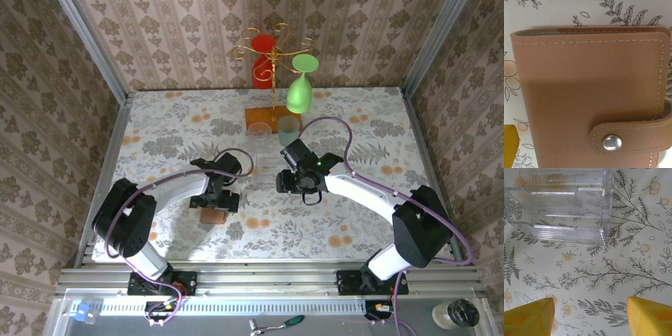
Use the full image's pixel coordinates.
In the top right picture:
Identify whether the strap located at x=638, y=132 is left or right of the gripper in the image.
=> right
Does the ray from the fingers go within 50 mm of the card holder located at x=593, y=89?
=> Yes
